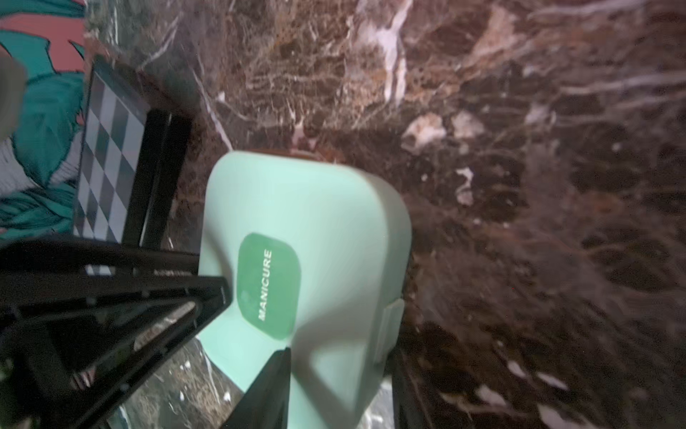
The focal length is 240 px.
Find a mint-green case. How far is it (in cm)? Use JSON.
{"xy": [308, 224], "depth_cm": 9.3}
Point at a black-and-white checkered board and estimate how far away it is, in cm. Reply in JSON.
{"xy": [113, 139], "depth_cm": 20.2}
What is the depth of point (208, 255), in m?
0.134
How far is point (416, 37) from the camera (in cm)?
9.7
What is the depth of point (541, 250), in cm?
7.8
